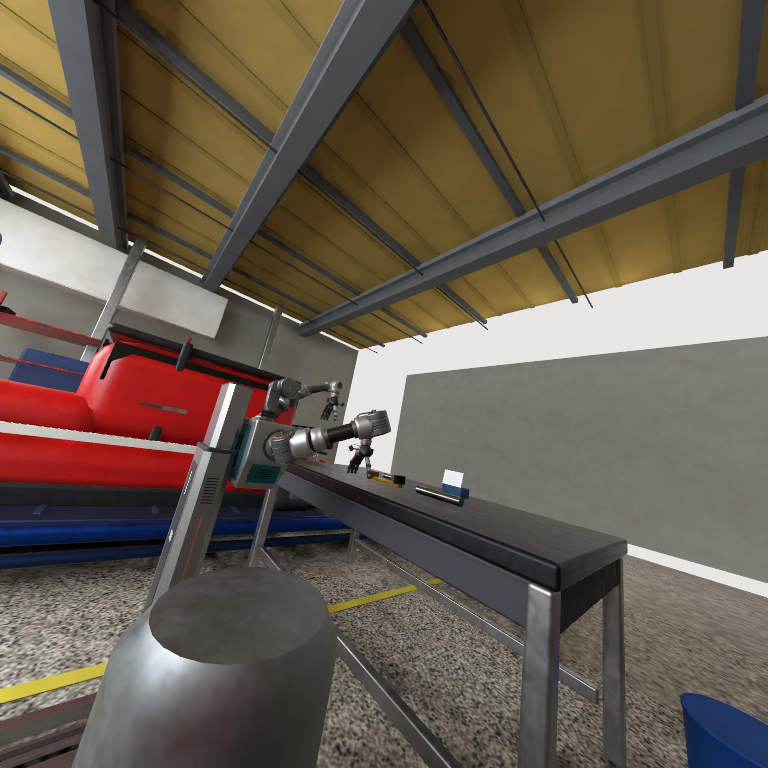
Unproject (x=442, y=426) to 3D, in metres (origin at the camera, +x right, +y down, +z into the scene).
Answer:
(2.361, 1.715, 11.161)

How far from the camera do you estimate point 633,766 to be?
1125mm

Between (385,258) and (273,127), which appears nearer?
(273,127)

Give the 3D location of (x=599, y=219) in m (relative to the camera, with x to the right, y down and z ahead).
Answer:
(2.740, -2.091, 3.515)

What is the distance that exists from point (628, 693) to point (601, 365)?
8202mm

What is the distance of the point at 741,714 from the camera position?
1.160 metres

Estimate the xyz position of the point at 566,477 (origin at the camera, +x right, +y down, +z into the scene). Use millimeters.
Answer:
(5049, 2587, 7649)

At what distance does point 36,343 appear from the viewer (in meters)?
5.818

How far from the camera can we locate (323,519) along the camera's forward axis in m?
2.620

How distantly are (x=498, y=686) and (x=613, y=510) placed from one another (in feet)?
24.623

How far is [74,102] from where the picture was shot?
3298 millimetres

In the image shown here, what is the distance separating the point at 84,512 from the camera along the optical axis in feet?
5.696

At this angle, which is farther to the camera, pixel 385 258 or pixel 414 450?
pixel 414 450

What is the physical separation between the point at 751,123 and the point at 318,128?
419.5 centimetres

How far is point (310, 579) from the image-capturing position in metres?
2.118

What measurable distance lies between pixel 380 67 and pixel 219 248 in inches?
187.98

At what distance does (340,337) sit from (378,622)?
31.078 feet

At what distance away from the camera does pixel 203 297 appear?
7.314m

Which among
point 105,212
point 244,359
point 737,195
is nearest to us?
point 737,195

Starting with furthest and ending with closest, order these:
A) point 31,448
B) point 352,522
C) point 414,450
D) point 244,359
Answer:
1. point 414,450
2. point 244,359
3. point 31,448
4. point 352,522

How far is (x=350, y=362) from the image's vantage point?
11.140m

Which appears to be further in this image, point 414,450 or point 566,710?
point 414,450

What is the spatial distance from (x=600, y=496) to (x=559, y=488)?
2.999ft
